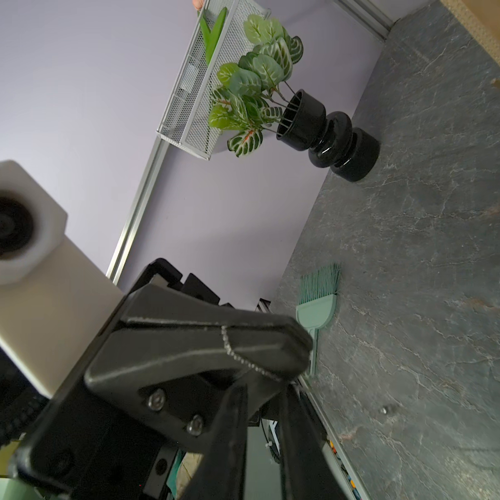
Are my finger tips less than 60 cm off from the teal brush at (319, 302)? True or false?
True.
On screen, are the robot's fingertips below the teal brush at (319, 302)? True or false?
True.
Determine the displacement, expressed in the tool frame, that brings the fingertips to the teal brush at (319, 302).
Right: 10.9 cm, down: 24.1 cm, forward: 36.4 cm.
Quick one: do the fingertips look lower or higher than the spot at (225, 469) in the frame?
Higher.
